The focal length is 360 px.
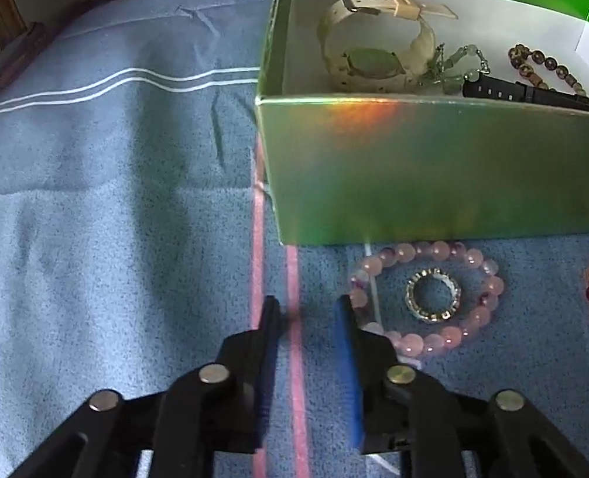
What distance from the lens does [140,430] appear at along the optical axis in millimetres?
68

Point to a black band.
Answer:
(521,93)

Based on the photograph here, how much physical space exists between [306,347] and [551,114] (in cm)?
11.0

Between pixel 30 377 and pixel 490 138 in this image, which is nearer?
pixel 490 138

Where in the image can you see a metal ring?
(434, 297)

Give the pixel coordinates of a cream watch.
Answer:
(375, 37)

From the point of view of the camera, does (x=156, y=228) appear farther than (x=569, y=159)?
Yes

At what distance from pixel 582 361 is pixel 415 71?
6.71 inches

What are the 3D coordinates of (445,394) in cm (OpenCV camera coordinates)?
(3.3, 3.5, 7.0)

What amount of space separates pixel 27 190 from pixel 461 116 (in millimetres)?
228

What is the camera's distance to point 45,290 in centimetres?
14.1

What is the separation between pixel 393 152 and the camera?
9.7cm

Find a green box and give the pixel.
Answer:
(480, 171)

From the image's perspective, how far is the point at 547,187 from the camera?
10.6 cm

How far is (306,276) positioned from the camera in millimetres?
139

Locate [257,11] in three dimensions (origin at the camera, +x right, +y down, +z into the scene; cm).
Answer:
(-3.3, -19.2, 26.1)

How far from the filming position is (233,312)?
0.437 feet

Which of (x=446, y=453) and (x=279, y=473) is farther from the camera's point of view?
(x=279, y=473)

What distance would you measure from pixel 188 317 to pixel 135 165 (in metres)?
0.09

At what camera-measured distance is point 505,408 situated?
62 mm

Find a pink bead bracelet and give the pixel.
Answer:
[428, 341]

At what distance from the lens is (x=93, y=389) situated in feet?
0.39
